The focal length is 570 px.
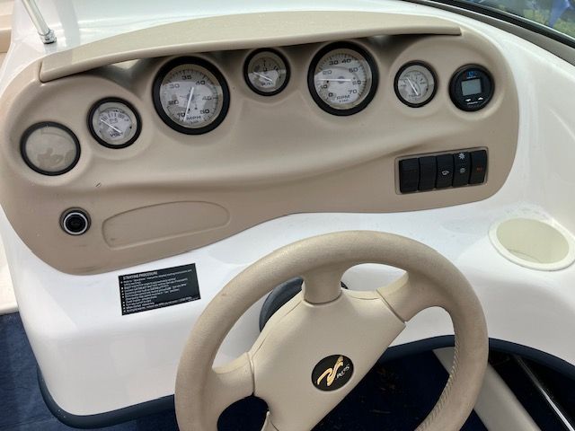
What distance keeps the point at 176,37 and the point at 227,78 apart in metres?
0.11

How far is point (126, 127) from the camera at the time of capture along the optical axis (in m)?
0.98

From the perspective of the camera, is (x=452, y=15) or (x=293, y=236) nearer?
(x=293, y=236)

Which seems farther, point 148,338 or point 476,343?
point 148,338

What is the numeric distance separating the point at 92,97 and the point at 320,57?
1.31 feet

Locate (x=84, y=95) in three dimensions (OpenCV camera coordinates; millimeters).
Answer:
(-332, -196, 940)

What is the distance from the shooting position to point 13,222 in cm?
97

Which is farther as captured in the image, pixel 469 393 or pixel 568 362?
pixel 568 362

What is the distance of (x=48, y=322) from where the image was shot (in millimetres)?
955

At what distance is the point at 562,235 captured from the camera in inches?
44.4

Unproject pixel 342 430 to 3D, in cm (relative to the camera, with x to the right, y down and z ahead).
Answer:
(14, 55, 147)

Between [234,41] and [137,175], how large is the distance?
281 millimetres

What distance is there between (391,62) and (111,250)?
0.61 metres

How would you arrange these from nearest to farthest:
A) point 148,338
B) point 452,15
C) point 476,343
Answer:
point 476,343 → point 148,338 → point 452,15

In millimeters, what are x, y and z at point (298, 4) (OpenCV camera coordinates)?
(26, -482, 1312)

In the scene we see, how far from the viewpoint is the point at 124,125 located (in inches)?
38.4

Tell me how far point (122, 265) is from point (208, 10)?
0.65m

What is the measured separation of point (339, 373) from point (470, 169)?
56cm

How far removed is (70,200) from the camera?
0.97m

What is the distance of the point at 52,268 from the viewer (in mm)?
1000

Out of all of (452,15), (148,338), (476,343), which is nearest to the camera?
(476,343)

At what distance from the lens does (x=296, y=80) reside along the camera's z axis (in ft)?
3.39

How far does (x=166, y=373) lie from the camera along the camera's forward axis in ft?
3.28
